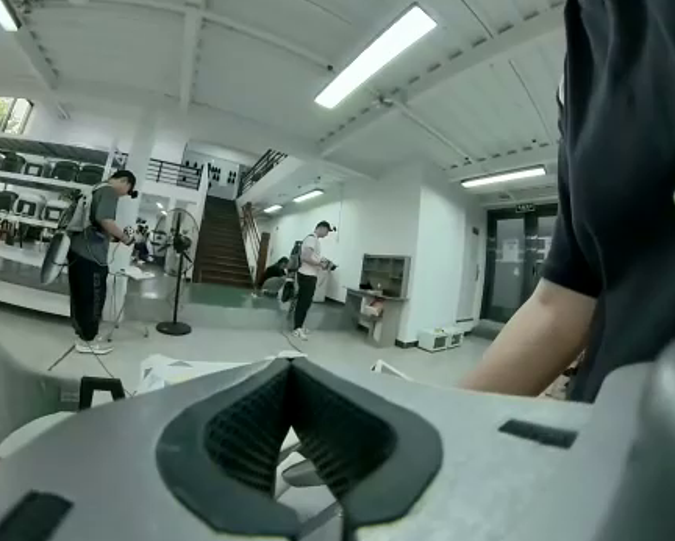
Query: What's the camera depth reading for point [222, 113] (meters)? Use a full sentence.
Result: The distance from the camera to point [222, 113] comes out to 2.48 m.
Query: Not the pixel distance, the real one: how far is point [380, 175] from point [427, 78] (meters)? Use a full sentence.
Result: The direct distance between point [380, 175] and point [427, 78] works out to 2.23 m.
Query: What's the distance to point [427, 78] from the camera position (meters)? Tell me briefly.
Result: Measured from the camera, point [427, 78] is 1.84 m away.
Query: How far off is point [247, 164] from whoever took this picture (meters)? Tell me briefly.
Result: Point [247, 164] sits 4.34 m from the camera.
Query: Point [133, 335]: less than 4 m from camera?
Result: yes
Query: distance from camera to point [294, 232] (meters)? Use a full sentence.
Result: Seen from the camera, point [294, 232] lies at a depth of 4.89 m.
